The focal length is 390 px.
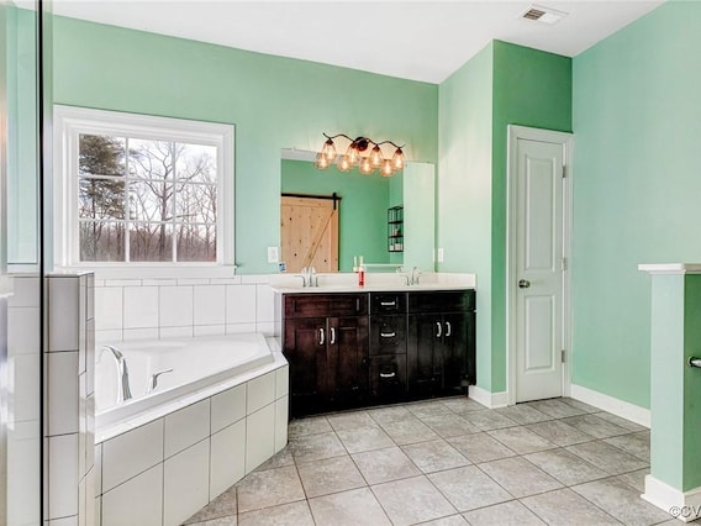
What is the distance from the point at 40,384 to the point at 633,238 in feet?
10.3

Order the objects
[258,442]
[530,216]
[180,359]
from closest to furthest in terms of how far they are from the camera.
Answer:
[258,442] → [180,359] → [530,216]

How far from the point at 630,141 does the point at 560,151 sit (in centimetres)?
49

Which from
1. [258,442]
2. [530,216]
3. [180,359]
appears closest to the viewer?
[258,442]

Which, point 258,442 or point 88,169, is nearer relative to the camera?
point 258,442

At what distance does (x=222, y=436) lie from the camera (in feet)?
5.75

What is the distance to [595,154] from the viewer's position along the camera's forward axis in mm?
2879

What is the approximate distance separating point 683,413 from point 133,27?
3749 mm

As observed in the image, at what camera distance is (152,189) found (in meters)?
2.80

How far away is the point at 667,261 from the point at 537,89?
1522 millimetres

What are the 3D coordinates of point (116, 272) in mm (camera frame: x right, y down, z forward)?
(-1574, 63, 2644)

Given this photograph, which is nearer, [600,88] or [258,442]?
[258,442]

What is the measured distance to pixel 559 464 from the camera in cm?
200

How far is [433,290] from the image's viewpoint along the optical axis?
2.91 metres

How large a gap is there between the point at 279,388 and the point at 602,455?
5.85 ft

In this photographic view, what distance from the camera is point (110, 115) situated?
8.63 feet

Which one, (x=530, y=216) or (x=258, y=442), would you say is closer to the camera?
(x=258, y=442)

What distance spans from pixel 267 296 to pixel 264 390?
1045mm

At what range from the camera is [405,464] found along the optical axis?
6.57ft

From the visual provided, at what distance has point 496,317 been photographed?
9.41 feet

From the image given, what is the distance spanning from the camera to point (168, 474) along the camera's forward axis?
1502mm

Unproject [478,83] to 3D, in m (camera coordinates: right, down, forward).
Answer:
(0.97, -1.36, 2.99)

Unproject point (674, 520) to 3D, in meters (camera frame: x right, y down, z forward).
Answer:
(1.29, 1.03, 1.57)
